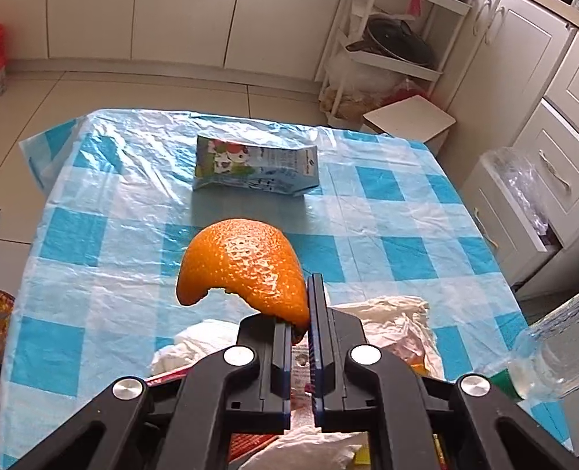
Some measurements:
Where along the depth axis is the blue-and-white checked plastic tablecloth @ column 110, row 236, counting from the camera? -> 0.293 meters
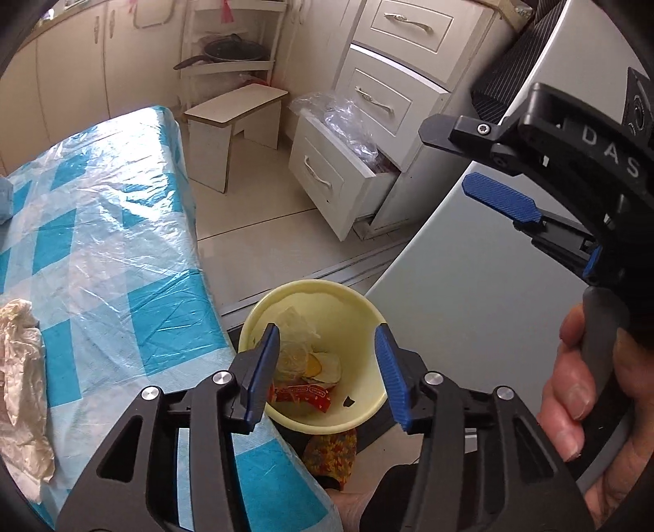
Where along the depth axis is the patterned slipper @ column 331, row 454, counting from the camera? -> 0.379 meters
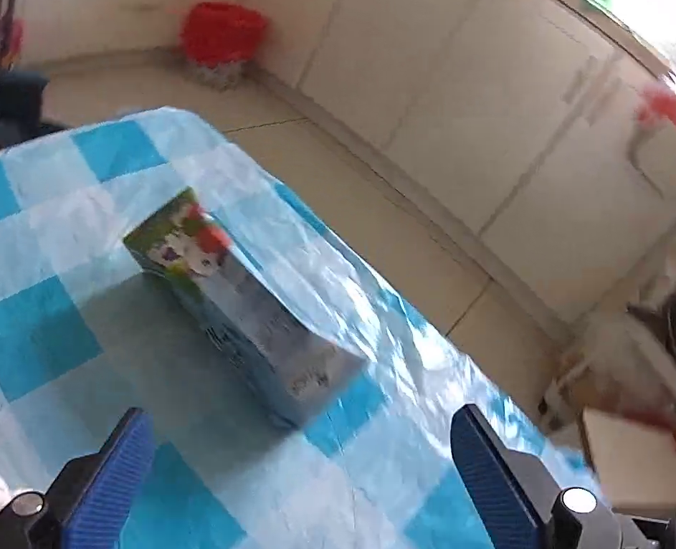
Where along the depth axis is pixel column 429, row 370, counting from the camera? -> 0.274 meters
